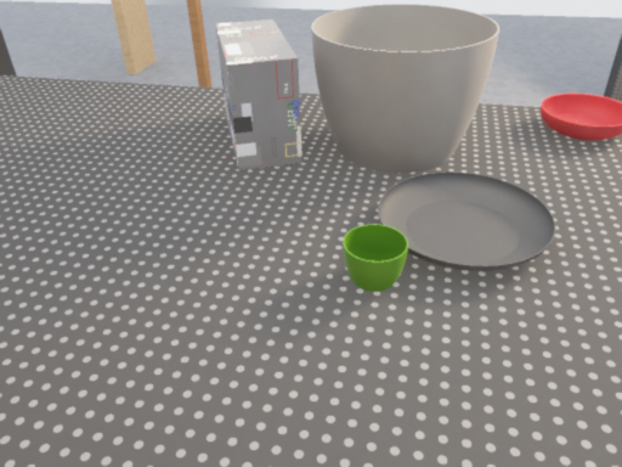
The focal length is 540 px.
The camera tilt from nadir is 55 deg.
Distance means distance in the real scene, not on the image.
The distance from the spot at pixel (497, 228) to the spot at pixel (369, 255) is 0.142 m.
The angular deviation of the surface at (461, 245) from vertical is 90 deg.
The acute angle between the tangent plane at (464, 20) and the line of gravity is 1 deg.
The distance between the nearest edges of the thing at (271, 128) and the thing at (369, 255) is 0.206 m.
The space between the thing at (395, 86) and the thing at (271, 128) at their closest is 0.023 m.
